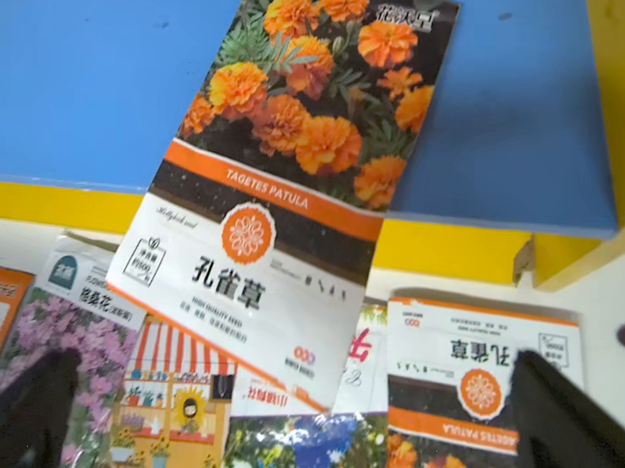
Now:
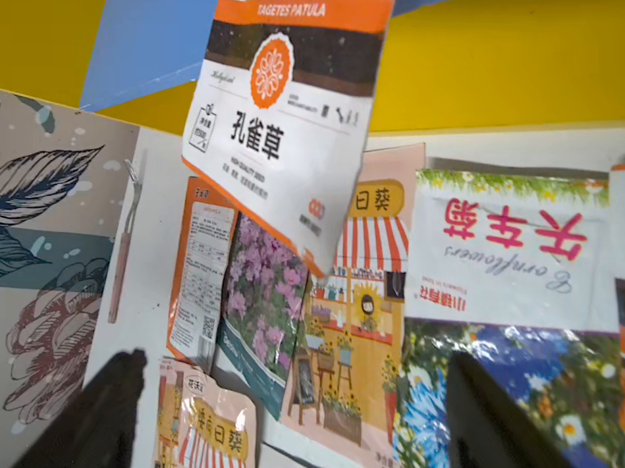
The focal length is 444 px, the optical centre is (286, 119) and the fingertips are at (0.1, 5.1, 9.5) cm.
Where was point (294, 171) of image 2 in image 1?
[277, 322]
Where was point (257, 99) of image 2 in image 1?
[231, 253]
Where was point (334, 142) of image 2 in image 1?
[320, 308]
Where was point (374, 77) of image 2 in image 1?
[361, 270]
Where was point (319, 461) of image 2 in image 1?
out of view
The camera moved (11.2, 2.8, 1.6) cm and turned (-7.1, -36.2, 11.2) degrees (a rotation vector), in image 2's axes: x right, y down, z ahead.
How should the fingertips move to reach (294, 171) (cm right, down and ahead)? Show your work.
Match in image 1: (277, 322)
Lens distortion: small
Corrected for the turn = (277, 322) rotated by (7.1, 36.2, -11.2) degrees = (634, 264)
Disparity in x = 634 - 294 = 340 px
Pixels from centre = 634 - 286 = 348 px
Depth = (focal length × move right - pixels from centre × move ahead) / disparity = (444 × 11.2 - 348 × 1.6) / 340 = (4972.8 - 556.8) / 340 = 4416 / 340 = 13.0 cm
Right of the camera = (x - centre x) × depth / focal length = (294 - 286) × 13.0 / 444 = 0.2 cm
Down from the camera = (y - centre y) × depth / focal length = (171 - 119) × 13.0 / 444 = 1.5 cm
Offset = (right, down, depth) - fingertips = (0.2, 1.5, 13.0) - (0.1, 5.1, 9.5) = (0.1, -3.6, 3.5) cm
Between the fingers? no
